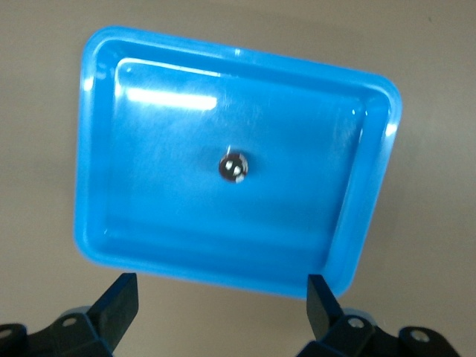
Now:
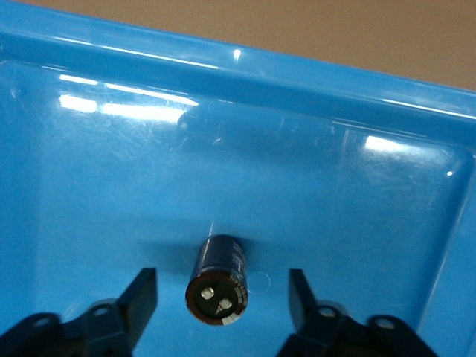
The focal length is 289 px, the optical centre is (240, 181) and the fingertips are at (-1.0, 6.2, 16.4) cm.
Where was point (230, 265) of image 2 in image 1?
[239, 154]
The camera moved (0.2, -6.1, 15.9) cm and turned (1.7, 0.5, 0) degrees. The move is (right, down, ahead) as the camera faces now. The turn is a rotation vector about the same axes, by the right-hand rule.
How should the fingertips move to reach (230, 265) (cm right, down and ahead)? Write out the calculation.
Same point in image 1: (239, 154)
Lens distortion: small
Without the rotation = (239, 154) rotated by (-1.7, -0.5, 0) degrees = (236, 163)
Shift in y = 163 - 265 = -102 px
Pixels from centre = 163 - 181 = -18 px
Depth = (focal length * move down - pixels from centre * move ahead) / shift = (289 * (-6.1) - (-18) * 15.9) / (-102) = (-1762.9 - (-286.2)) / (-102) = -1476.7 / (-102) = 14.5 cm
Right of the camera = (x - centre x) * depth / focal length = (230 - 240) * 14.5 / 289 = -0.5 cm
Down from the camera = (y - centre y) * depth / focal length = (265 - 181) * 14.5 / 289 = 4.2 cm
Offset = (right, down, depth) - fingertips = (-0.5, 4.2, 14.5) - (-1.0, 6.2, 16.4) = (0.5, -2.0, -1.9) cm
Is that point where the fingertips would close? no
